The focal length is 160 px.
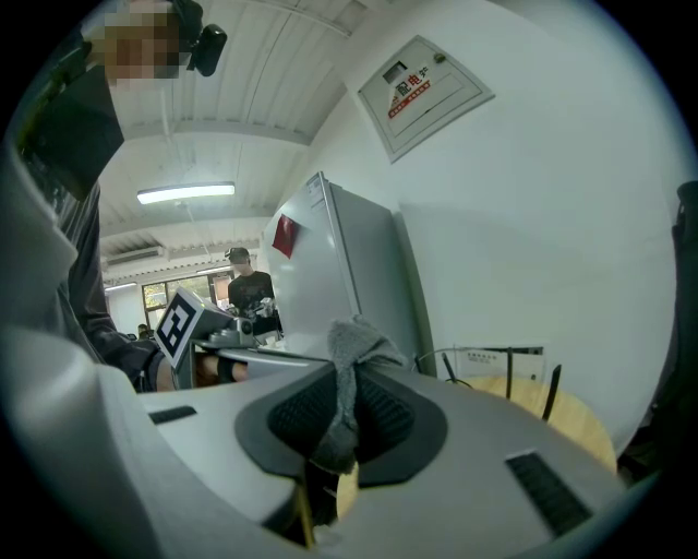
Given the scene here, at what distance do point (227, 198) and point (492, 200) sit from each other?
326.0 centimetres

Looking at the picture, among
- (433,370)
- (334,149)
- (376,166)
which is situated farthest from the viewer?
(334,149)

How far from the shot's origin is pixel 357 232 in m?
0.600

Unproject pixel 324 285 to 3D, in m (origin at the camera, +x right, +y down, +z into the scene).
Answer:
(-0.079, 0.027, 0.551)

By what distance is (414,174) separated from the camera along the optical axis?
563mm

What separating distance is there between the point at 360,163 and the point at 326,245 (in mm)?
908

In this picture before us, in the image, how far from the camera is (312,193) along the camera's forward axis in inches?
21.10

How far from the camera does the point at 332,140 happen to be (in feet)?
4.159

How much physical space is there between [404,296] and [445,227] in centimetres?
39.7

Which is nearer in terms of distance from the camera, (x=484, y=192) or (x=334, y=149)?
(x=484, y=192)

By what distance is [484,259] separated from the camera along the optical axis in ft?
1.429

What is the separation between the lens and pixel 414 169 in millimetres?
558

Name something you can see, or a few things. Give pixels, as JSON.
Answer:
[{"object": "grey cloth", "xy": [352, 347]}]

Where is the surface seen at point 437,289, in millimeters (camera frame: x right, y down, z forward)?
(342, 47, 580)

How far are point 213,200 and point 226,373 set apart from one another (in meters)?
3.222

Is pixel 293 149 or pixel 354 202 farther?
pixel 293 149

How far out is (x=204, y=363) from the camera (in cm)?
12.9

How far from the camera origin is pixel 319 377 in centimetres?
8.1
